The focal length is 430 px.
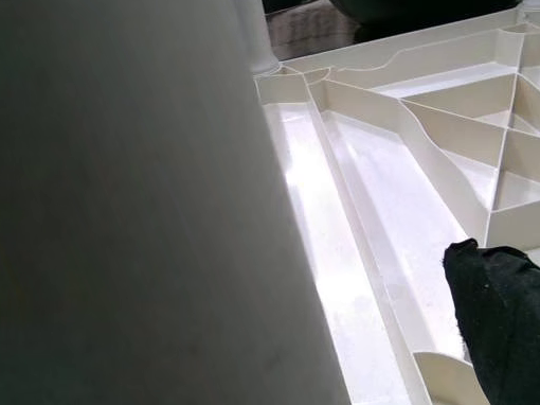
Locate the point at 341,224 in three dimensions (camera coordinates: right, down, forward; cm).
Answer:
(4.5, 1.4, 27.1)

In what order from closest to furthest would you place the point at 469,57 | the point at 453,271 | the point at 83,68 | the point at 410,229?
the point at 83,68 → the point at 453,271 → the point at 410,229 → the point at 469,57

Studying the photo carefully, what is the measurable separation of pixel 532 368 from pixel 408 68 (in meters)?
0.409

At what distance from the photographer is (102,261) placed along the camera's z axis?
4.5cm

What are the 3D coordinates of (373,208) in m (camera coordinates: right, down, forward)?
(0.068, 0.004, 0.280)

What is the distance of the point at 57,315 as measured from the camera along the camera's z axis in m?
0.062

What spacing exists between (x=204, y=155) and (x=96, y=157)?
13 millimetres

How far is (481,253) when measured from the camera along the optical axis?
8.9 centimetres

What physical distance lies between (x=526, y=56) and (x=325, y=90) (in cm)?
19.1

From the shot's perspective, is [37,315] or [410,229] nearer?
[37,315]

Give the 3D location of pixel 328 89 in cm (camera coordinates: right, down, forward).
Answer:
(5.6, -10.7, 40.6)

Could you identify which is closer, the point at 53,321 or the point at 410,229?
the point at 53,321

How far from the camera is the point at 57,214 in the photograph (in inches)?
1.67

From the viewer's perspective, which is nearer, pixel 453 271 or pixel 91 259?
pixel 91 259

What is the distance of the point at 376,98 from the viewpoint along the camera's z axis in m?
0.361

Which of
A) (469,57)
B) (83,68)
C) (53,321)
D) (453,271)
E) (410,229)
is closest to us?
(83,68)

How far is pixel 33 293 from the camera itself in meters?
0.061

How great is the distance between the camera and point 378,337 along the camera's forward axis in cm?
19.6

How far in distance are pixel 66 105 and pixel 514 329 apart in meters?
0.074

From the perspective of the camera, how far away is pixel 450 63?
1.406 feet

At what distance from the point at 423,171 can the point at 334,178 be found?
0.063 meters

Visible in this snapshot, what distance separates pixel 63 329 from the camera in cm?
6.3
